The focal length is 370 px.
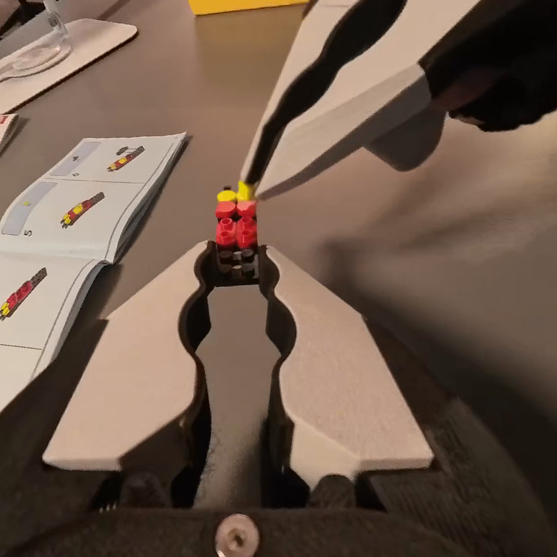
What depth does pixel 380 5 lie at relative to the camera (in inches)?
5.34

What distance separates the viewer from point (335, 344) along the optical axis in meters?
0.090

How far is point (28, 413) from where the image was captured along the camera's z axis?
0.066m

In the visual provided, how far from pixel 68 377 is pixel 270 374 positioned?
0.110 meters

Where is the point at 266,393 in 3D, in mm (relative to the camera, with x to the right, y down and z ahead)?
(-6, 52, 168)

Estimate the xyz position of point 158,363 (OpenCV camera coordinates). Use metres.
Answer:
(-0.027, 0.019, 0.080)

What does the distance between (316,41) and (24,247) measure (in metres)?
0.224

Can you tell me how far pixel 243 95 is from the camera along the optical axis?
33.1cm

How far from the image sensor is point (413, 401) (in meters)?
0.077

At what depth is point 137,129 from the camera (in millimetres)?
324

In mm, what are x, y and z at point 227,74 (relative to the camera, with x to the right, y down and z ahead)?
(-51, -196, 359)

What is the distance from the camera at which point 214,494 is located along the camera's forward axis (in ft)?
0.477

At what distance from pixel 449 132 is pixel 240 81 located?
19.2cm

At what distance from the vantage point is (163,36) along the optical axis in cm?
44.3

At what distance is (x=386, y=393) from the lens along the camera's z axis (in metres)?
0.078
